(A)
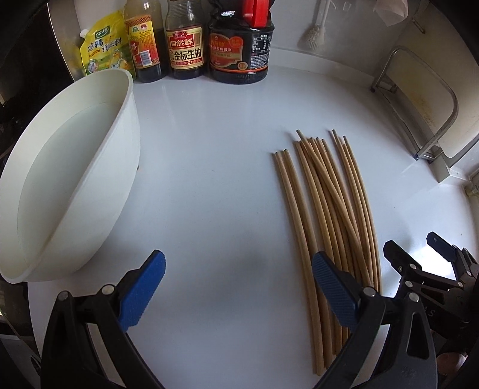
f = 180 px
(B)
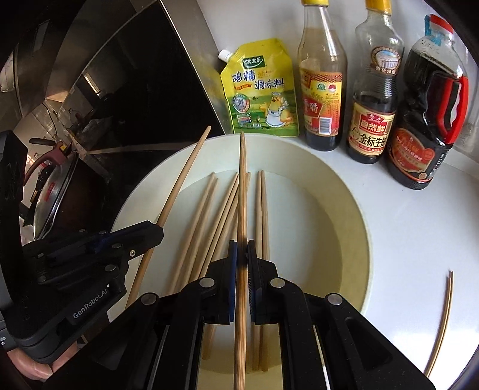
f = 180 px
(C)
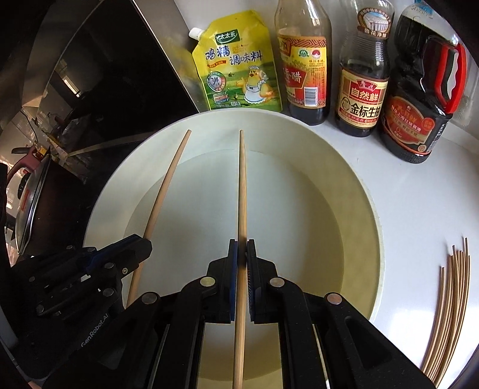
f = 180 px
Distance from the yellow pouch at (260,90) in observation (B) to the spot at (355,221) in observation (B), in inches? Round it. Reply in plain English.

Approximately 10 inches.

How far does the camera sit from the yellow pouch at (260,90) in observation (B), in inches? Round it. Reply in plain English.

The camera is 10 inches from the yellow pouch at (260,90) in observation (B).

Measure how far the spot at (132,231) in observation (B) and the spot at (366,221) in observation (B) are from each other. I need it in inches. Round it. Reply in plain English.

Around 7 inches.

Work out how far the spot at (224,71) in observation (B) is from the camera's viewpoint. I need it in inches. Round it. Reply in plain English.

About 10 inches from the camera.

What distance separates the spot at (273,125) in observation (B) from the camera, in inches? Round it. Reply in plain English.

Looks like 12 inches.

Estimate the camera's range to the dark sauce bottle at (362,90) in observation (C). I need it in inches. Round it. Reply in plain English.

Its depth is about 6 inches.

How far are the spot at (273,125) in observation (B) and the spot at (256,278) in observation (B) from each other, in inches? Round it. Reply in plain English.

Somewhere around 11 inches.

